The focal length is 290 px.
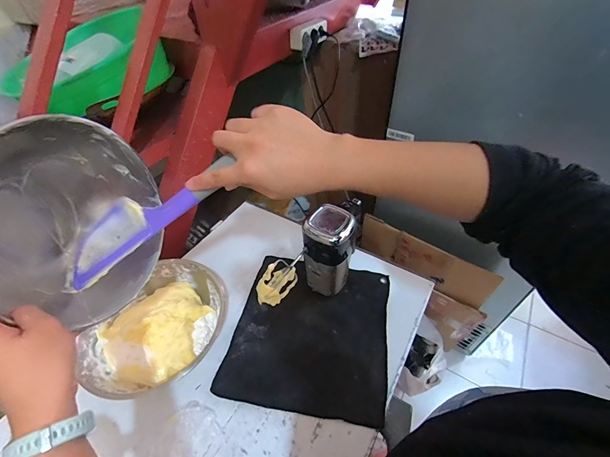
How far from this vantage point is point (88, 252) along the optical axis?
36.5 centimetres

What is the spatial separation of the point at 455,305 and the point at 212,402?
82.0 centimetres

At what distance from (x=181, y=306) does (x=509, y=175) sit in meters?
0.52

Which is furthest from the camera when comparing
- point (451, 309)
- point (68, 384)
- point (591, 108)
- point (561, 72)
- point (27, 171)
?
point (451, 309)

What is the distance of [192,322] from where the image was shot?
535 mm

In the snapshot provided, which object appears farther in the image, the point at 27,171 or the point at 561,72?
the point at 561,72

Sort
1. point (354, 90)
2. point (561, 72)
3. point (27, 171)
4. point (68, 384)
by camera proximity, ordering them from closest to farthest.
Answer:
point (68, 384) → point (27, 171) → point (561, 72) → point (354, 90)

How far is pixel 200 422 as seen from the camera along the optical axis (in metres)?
0.47

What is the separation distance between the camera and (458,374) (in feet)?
3.90

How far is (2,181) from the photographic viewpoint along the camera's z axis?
31.6 centimetres

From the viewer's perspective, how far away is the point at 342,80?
1146 mm

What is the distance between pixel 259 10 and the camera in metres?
0.62

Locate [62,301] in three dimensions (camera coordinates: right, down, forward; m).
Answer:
(-0.286, 0.087, 0.347)

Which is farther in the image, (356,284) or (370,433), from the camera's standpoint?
(356,284)

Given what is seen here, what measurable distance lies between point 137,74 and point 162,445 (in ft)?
2.19

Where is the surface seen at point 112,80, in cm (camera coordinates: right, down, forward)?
(-44.3, -34.0, 67.6)

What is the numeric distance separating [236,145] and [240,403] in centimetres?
42.4

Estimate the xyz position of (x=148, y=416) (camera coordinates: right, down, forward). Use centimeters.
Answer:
(-25.7, 30.8, 48.4)

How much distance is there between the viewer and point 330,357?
530mm

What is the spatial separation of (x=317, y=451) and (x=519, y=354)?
119.1 centimetres

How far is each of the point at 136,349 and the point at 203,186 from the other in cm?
32.8

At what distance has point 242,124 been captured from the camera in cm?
28.3

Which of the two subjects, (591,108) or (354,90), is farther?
(354,90)
